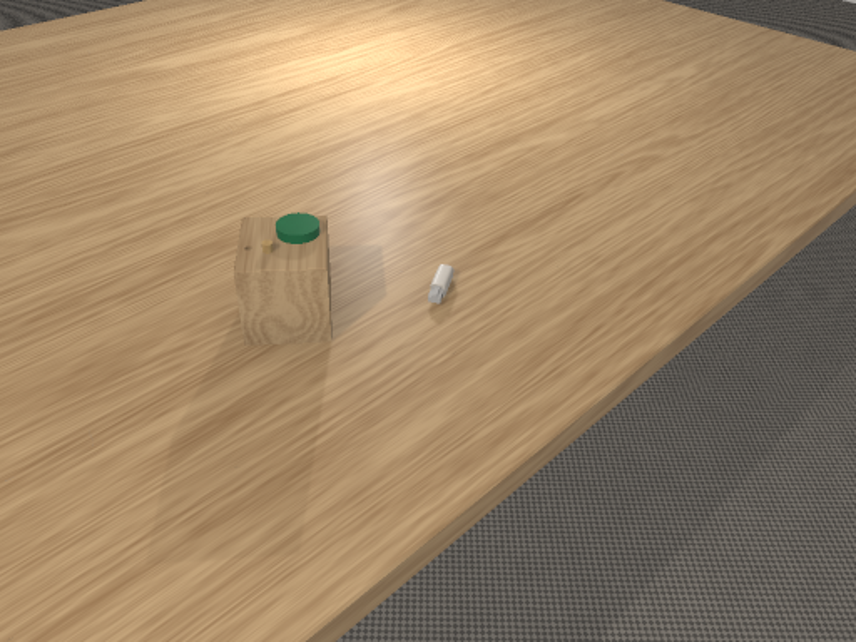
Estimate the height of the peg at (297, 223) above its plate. ~0.9 centimeters.
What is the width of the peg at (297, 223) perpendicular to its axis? ~3.7 centimeters.
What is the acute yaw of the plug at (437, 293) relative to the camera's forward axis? ~13°.
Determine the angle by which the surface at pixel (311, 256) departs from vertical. ~90°.
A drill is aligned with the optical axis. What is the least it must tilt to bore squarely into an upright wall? ~38°.
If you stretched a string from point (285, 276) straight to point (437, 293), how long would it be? ~15.1 centimeters.
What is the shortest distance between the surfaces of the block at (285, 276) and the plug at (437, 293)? ~8.8 centimeters.
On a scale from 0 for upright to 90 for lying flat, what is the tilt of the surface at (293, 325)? ~0°.
